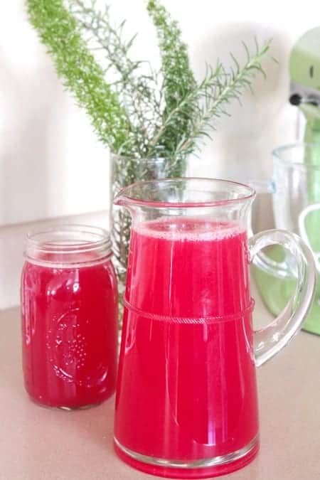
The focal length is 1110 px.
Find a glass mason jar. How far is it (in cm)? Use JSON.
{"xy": [69, 316], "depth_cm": 108.6}
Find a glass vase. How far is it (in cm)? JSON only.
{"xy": [122, 217], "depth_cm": 120.0}
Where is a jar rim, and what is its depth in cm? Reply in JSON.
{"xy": [67, 241], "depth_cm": 116.6}
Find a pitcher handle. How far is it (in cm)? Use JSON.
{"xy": [298, 299], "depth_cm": 103.8}
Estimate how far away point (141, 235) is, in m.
0.982
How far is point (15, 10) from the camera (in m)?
1.283
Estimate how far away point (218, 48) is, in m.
1.544
